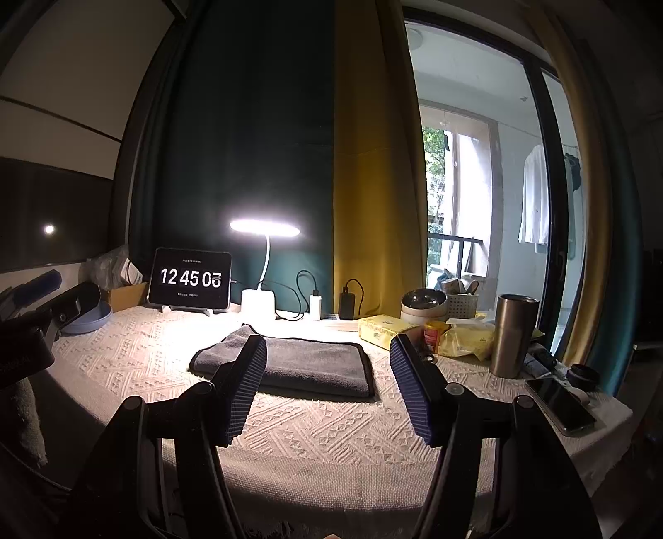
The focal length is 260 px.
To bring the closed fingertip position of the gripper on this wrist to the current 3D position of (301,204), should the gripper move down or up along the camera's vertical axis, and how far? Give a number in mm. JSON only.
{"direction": "up", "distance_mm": 224}

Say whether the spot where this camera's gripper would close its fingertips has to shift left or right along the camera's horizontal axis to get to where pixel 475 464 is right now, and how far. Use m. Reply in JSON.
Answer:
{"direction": "right", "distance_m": 0.036}

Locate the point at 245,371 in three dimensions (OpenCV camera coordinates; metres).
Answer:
(-0.031, 0.038, 0.087)

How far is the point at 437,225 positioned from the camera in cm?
243.0

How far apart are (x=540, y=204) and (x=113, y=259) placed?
2.36m

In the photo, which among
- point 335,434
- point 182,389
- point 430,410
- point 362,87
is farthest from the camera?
point 362,87

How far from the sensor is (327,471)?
0.20 m

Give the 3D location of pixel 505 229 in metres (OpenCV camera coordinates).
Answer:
(1.716, -0.406, 2.009)

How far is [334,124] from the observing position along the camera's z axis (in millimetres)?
662

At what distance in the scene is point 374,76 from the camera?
0.59 m

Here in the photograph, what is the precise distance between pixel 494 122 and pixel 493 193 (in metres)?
0.80

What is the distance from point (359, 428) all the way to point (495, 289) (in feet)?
8.02

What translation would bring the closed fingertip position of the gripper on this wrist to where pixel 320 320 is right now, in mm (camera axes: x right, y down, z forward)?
(-22, 92, 528)

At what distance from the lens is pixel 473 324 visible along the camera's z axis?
1.550 ft

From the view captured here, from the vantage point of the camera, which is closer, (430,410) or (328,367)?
(430,410)

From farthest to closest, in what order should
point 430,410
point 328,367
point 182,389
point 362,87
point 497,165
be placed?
point 497,165
point 362,87
point 328,367
point 182,389
point 430,410

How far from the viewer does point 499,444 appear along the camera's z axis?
56 mm

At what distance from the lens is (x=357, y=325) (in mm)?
660

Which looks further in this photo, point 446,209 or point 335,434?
point 446,209

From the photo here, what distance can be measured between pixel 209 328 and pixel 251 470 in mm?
430

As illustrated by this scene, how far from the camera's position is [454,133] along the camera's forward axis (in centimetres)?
215.9

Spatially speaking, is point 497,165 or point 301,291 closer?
point 301,291

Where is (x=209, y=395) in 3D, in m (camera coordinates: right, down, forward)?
(-0.040, 0.041, 0.071)

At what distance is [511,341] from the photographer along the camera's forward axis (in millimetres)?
361

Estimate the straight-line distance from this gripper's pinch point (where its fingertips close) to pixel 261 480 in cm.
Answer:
18.0

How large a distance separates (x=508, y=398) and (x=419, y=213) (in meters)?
0.52

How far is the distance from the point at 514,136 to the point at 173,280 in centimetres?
288.6
